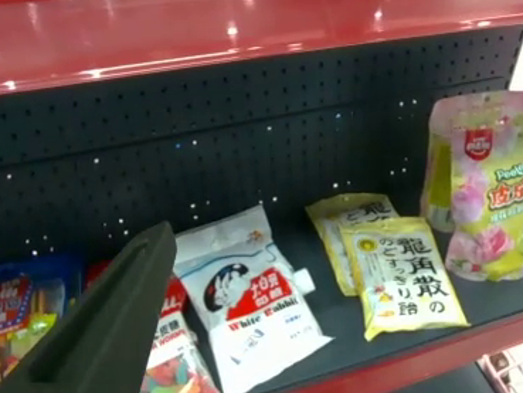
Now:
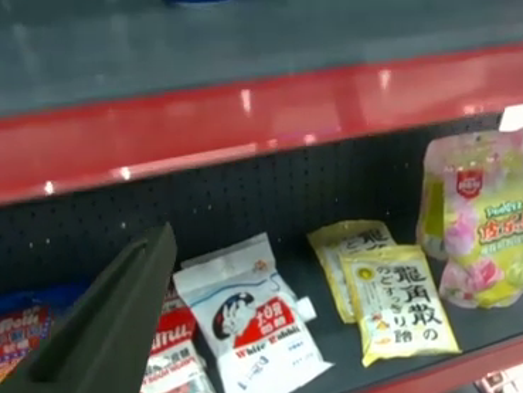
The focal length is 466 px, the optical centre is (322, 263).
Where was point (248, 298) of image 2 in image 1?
[242, 269]
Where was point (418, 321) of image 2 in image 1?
[424, 293]
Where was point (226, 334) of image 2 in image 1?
[218, 305]
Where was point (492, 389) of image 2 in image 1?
[498, 374]
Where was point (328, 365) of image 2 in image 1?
[327, 339]
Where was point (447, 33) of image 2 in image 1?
out of view
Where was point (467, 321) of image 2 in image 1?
[474, 294]
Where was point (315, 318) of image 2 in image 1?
[313, 290]
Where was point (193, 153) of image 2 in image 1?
[169, 56]
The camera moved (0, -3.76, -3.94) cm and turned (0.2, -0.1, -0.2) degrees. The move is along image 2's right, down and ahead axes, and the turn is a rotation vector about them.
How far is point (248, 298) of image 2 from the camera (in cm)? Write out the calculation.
Match in image 1: (242, 269)
Lens distortion: small
Without the rotation = (242, 269) rotated by (-0.2, 0.1, 0.2) degrees = (243, 270)
Parallax in y = 270 - 298 = -28 px
Pixels from centre = 270 - 263 = 7 px
Depth = (focal length × move down - pixels from centre × move ahead) / parallax = (466 × (-3.76) - 7 × (-3.94)) / (-28) = (-1752.16 - (-27.58)) / (-28) = -1724.58 / (-28) = 61.6 cm
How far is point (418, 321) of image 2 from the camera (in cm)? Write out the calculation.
Match in image 1: (424, 293)
Lens distortion: small
Without the rotation = (424, 293) rotated by (-0.2, 0.1, 0.2) degrees = (425, 295)
Parallax in y = 295 - 321 = -26 px
Pixels from centre = 295 - 263 = 32 px
Depth = (focal length × move down - pixels from centre × move ahead) / parallax = (466 × (-3.76) - 32 × (-3.94)) / (-26) = (-1752.16 - (-126.08)) / (-26) = -1626.08 / (-26) = 62.5 cm
